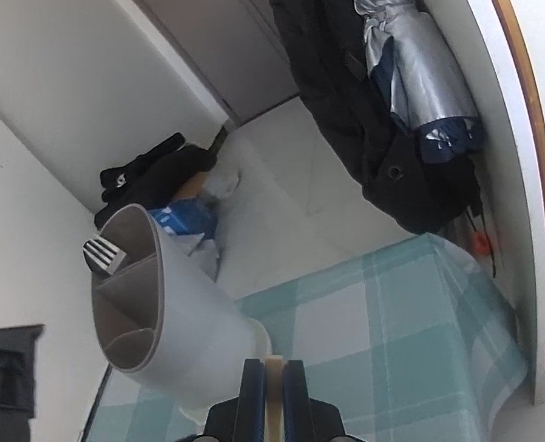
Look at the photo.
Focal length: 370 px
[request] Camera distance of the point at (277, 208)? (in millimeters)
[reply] 1463 millimeters
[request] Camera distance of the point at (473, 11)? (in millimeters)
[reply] 171 millimeters
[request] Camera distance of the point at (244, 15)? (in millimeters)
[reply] 2184 millimeters
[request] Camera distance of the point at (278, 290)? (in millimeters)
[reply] 398 millimeters
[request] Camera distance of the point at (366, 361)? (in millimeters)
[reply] 266 millimeters
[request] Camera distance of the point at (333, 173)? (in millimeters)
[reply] 1406 millimeters
